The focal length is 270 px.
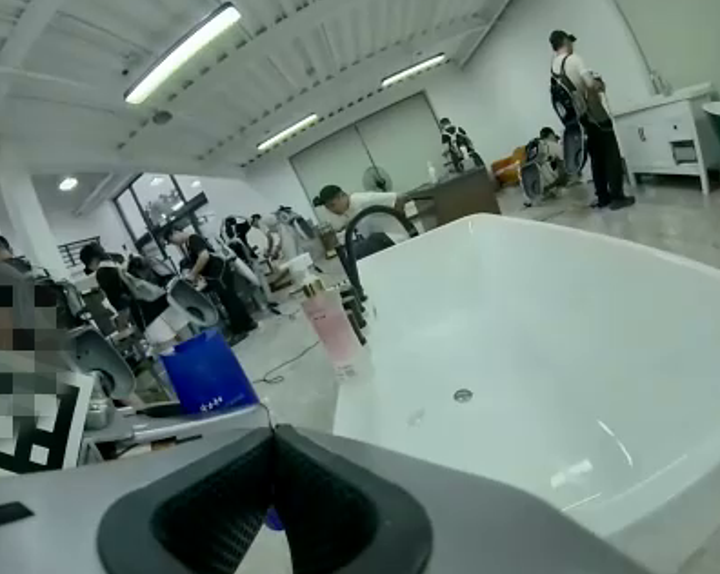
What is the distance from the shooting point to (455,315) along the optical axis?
4.823ft

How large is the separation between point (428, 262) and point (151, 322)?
6.001ft

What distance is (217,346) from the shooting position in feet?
0.59

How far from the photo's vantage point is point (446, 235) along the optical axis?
1.40 m

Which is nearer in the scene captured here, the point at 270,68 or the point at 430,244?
the point at 430,244

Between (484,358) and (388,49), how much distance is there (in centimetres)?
473.8

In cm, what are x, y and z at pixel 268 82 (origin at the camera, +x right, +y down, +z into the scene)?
(-105.1, -275.6, 303.3)

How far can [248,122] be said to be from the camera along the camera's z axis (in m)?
3.80

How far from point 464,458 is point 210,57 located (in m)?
3.49

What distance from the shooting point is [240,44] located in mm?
2064

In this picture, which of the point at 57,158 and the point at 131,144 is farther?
the point at 131,144

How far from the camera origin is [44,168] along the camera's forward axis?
1330 millimetres

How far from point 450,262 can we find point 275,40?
9.044 feet

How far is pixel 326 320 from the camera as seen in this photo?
0.46 metres

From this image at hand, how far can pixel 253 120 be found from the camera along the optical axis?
12.612 ft

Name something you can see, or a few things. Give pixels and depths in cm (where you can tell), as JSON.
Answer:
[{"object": "bathtub", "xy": [637, 298]}, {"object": "blue bottle", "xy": [206, 371], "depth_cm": 16.8}]

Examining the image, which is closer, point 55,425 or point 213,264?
point 55,425

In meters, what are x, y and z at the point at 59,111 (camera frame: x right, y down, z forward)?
(-2.428, -1.606, 1.191)
